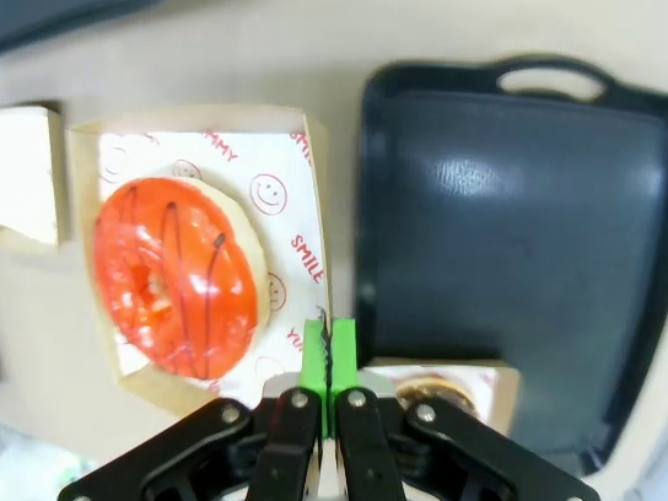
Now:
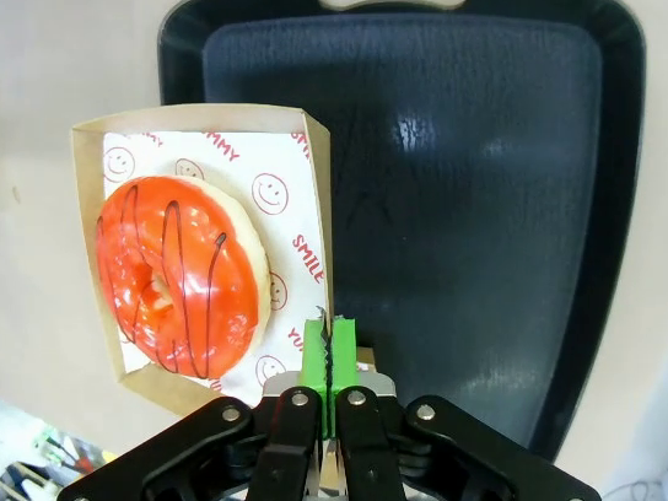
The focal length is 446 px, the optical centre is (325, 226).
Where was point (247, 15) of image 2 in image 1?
[434, 85]
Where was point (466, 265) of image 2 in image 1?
[575, 290]
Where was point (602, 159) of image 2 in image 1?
[666, 211]
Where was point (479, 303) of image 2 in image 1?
[580, 319]
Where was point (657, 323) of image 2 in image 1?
out of view
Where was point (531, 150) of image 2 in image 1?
[624, 206]
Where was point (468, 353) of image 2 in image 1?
[568, 358]
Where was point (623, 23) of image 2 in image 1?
out of view
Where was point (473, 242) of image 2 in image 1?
[582, 273]
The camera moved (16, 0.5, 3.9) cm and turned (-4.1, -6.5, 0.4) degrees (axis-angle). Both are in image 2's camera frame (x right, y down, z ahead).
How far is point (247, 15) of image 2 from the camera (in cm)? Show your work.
Same point in image 1: (434, 85)
Lens distortion: too large to triangulate
Depth ~ 25.0 cm
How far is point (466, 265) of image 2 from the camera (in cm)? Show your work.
Same point in image 1: (575, 290)
Lens distortion: too large to triangulate
Depth ~ 27.3 cm
